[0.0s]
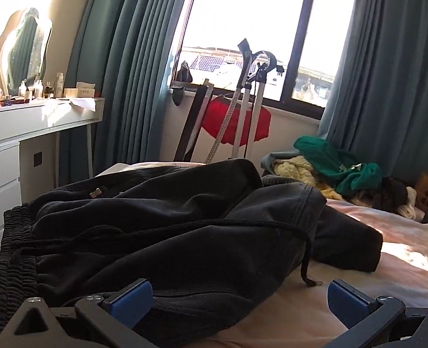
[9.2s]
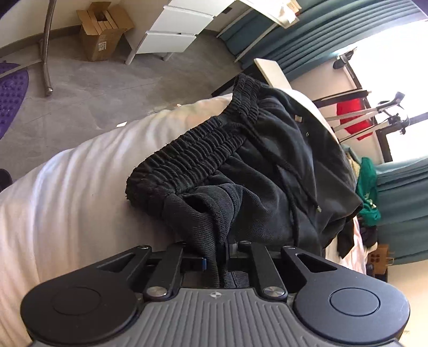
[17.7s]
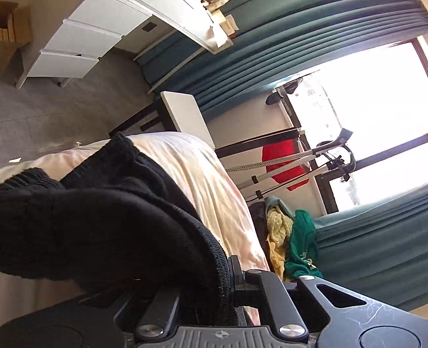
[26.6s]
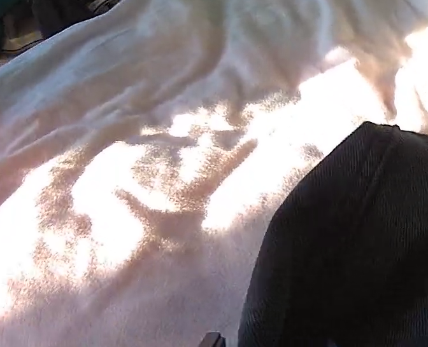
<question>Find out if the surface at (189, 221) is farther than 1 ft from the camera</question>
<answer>No.</answer>
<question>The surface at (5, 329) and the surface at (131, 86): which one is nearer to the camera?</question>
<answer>The surface at (5, 329).</answer>
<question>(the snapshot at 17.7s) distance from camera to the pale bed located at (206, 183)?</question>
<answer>~2.1 ft.</answer>
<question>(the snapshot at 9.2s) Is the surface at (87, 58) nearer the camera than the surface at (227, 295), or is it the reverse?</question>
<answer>The surface at (227, 295).</answer>
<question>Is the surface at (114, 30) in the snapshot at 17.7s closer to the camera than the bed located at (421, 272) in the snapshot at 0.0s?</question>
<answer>No.</answer>
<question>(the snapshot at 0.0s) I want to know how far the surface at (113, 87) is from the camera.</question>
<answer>~5.9 ft.</answer>
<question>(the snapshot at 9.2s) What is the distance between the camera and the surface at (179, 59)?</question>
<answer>~3.9 ft.</answer>
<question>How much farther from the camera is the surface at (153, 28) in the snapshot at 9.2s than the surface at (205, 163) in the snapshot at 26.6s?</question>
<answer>1.3 ft.</answer>
